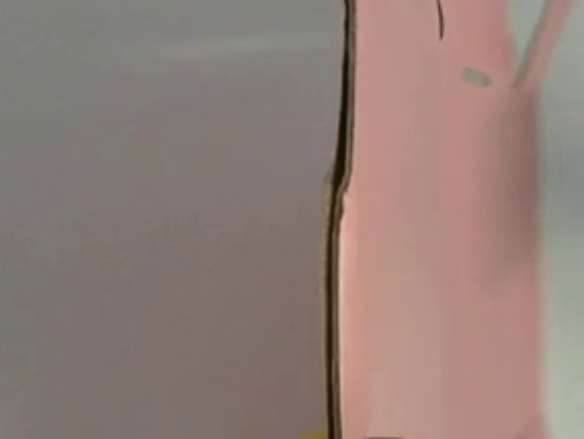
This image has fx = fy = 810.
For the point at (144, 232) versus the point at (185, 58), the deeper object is the point at (185, 58).
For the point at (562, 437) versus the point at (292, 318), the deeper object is the point at (562, 437).
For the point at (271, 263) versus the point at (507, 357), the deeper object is the point at (507, 357).
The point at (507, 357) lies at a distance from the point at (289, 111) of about 0.150 m.
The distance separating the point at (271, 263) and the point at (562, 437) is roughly 0.166 m.
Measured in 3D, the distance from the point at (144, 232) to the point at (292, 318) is 0.066 m.
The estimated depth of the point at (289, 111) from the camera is 0.363 m.
